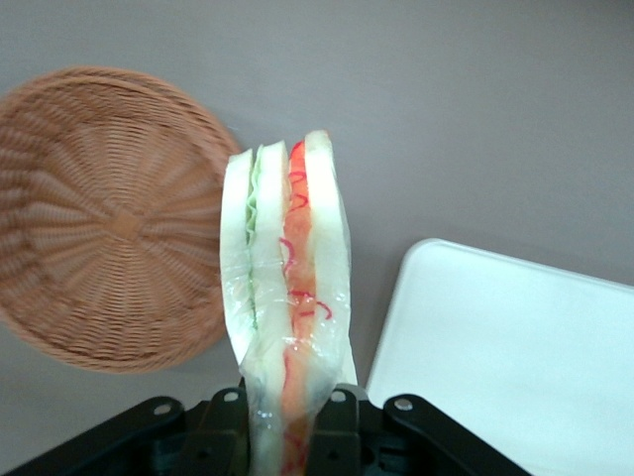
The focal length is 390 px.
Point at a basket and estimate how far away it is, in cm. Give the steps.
Location: (103, 223)
Edges: (120, 69), (120, 372)
Span in pixels = 372 - 69 = 303 px
Physical span ~ 29.1 cm
Depth = focal length * physical span / span in pixels = 390 * 29.1 / 303 = 37.5 cm
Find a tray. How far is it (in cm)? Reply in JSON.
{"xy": [514, 347], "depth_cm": 45.0}
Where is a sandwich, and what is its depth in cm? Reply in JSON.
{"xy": [288, 306], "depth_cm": 12.8}
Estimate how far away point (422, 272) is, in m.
0.431
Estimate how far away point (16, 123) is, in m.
0.356
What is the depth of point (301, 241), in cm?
13.6
